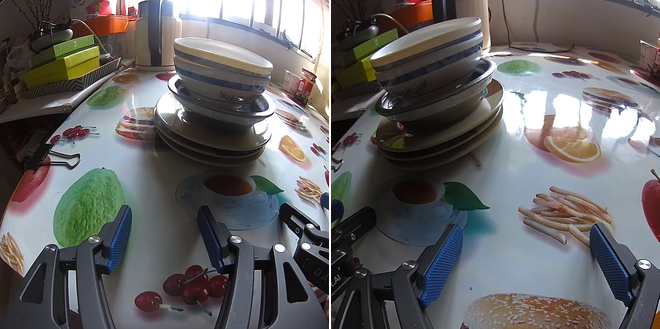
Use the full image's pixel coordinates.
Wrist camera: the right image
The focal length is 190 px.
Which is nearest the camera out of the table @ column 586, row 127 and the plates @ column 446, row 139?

The plates

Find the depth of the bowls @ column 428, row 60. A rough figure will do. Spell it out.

One hundred fifteen millimetres

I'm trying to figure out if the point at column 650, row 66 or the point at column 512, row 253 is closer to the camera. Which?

The point at column 512, row 253

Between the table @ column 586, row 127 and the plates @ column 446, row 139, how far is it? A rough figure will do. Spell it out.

One hundred forty-two millimetres

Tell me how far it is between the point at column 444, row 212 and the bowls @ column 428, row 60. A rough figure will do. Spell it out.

One hundred thirteen millimetres

